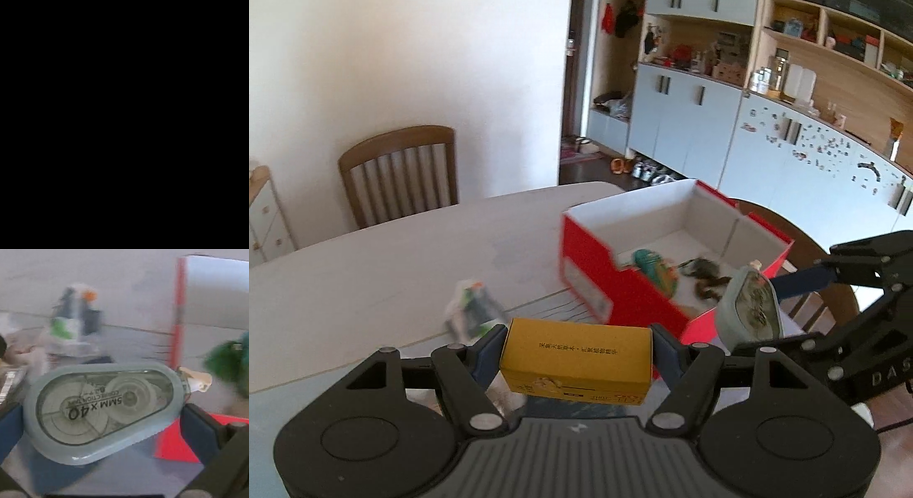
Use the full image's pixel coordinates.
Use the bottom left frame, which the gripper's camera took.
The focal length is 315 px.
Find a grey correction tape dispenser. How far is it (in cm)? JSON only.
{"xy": [105, 412], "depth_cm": 13.6}
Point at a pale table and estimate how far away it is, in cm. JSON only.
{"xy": [10, 259], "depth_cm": 59.6}
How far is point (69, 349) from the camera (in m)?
0.386
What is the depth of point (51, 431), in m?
0.127
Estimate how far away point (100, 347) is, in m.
0.419
